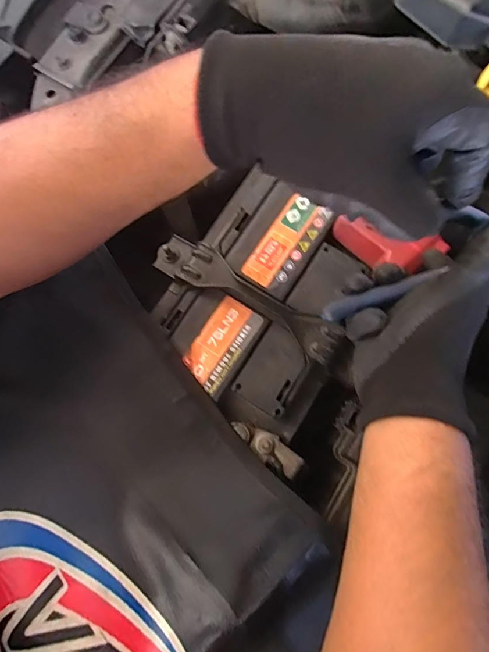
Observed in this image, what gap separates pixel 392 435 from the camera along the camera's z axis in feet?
0.729

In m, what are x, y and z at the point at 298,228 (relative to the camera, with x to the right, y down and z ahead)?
(0.051, -0.093, 0.380)

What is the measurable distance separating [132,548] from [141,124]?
0.264 meters

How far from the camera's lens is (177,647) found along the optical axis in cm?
24.1

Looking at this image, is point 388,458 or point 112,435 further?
point 112,435

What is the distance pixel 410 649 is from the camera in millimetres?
168

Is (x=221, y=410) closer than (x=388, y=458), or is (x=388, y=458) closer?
(x=388, y=458)

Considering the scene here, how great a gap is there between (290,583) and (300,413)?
0.132 meters

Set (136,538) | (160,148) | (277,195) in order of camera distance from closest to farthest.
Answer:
(160,148) < (136,538) < (277,195)

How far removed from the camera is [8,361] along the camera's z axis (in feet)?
1.053

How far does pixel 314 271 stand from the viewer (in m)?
0.371

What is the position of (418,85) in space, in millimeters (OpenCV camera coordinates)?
(74, -101, 167)

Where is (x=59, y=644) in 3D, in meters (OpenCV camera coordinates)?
(-0.105, 0.181, 0.237)

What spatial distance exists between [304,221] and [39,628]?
1.158 feet

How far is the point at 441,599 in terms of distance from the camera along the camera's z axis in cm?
17.6

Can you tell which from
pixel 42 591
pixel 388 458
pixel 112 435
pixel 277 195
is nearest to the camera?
pixel 388 458

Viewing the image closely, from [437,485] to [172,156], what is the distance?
0.669 ft

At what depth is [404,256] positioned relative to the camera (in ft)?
1.125

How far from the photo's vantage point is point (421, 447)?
20.9 centimetres

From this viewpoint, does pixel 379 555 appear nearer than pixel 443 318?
Yes

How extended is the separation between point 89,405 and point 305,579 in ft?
0.670

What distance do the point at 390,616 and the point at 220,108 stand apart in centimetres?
22.8

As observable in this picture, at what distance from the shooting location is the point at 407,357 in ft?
0.748
